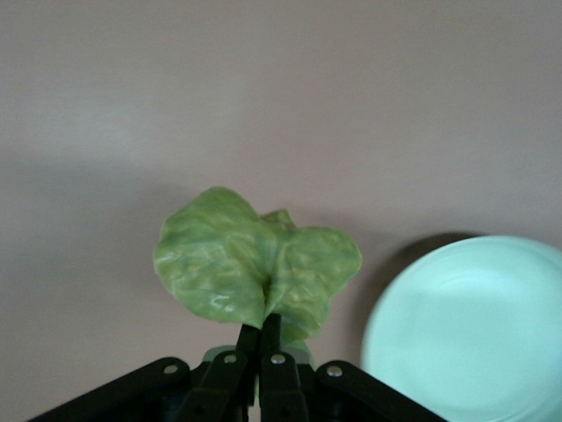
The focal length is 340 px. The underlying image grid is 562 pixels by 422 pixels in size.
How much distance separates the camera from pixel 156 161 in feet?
0.982

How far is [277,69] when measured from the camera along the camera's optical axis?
0.969ft

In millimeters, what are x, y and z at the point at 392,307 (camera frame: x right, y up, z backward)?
(95, -81, -297)

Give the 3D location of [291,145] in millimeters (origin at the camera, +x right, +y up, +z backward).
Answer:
(6, 61, -299)

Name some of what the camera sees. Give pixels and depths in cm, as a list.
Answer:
- lettuce (255, 268): 14.6 cm

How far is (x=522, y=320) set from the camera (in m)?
0.299

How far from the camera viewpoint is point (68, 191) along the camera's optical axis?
0.300 meters

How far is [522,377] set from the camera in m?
0.301

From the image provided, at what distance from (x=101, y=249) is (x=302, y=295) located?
0.231 metres

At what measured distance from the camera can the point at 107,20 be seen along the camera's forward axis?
292 mm

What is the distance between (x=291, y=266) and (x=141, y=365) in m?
0.239

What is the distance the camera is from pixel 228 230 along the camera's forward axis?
0.472 ft

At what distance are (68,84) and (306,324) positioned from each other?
29.3 centimetres

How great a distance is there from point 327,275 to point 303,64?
21.2 centimetres

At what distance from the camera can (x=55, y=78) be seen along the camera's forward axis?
294 mm
